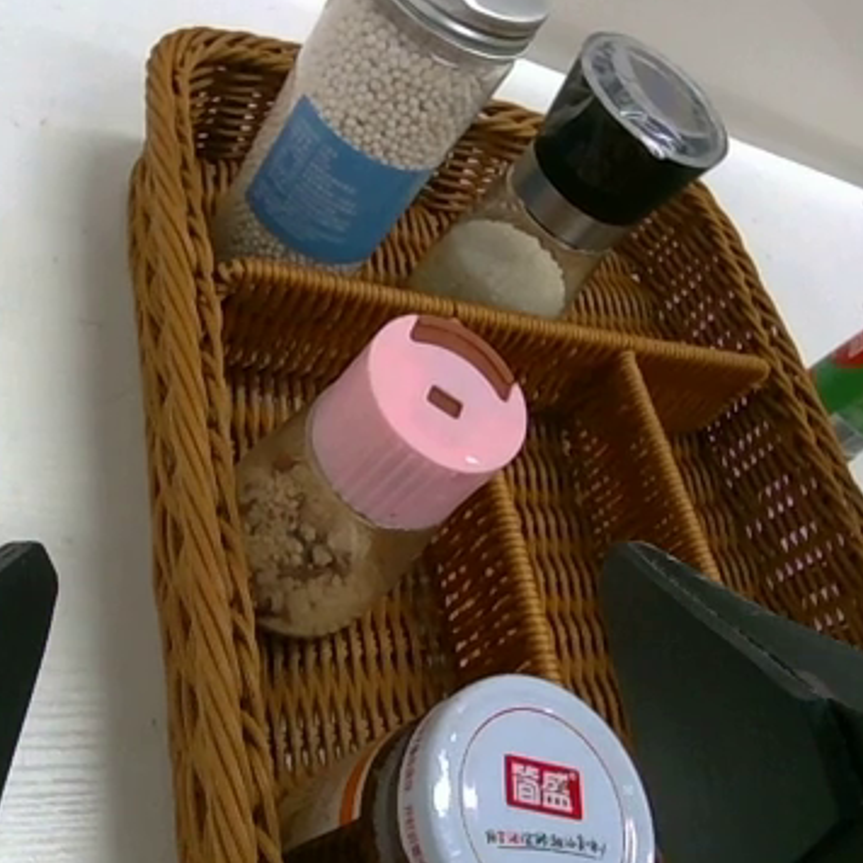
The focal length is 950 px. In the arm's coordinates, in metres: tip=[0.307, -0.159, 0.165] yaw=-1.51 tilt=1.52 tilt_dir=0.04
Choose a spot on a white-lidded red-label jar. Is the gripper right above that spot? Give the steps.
White-lidded red-label jar: pixel (481, 847)
Going straight down, the gripper lands at: (89, 812)
Error right in the picture ≈ 0.060 m
Error up in the picture ≈ -0.025 m
Picture right, in the arm's axes = (cos(yaw), sin(yaw)) = (cos(-1.51), sin(-1.51)) = (0.061, -0.998)
Picture up, in the arm's axes = (-sin(yaw), cos(yaw)) = (0.998, 0.061)
Move = error right × picture right + error up × picture up = 0.060 × (0.061, -0.998) + (-0.025) × (0.998, 0.061) = (-0.021, -0.061) m
Goal = tip + move = (0.307, -0.159) + (-0.021, -0.061) = (0.286, -0.220) m
Distance to move = √((-0.021)² + (-0.061)²) = 0.065 m
Lined up (within 0.02 m)? 0.065 ≥ 0.02, so no
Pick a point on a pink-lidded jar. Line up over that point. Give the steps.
Pink-lidded jar: pixel (347, 493)
Going straight down, the gripper lands at: (89, 812)
Error right in the picture ≈ 0.035 m
Error up in the picture ≈ 0.062 m
Picture right, in the arm's axes = (cos(yaw), sin(yaw)) = (cos(-1.51), sin(-1.51)) = (0.061, -0.998)
Picture up, in the arm's axes = (-sin(yaw), cos(yaw)) = (0.998, 0.061)
Move = error right × picture right + error up × picture up = 0.035 × (0.061, -0.998) + 0.062 × (0.998, 0.061) = (0.064, -0.031) m
Goal = tip + move = (0.307, -0.159) + (0.064, -0.031) = (0.371, -0.190) m
Distance to move = √(0.064² + (-0.031)²) = 0.071 m
Lined up already (within 0.02 m)? 0.071 ≥ 0.02, so no
